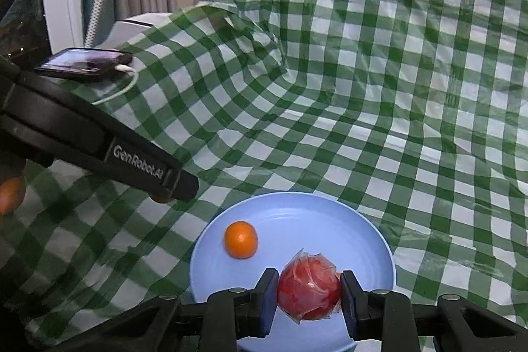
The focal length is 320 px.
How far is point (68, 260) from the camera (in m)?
0.248
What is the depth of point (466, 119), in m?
0.522
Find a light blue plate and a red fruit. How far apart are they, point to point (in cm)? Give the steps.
Light blue plate: pixel (290, 222), depth ≈ 36.5 cm
Red fruit: pixel (309, 289), depth ≈ 12.9 cm
Gap in the image plane ≈ 2.6 cm
Depth gap = 36.5 - 12.9 = 23.6 cm
Distance = sqrt(gap in the image plane^2 + depth gap^2) = sqrt(2.6^2 + 23.6^2) = 23.7 cm
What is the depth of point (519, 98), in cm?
48.6
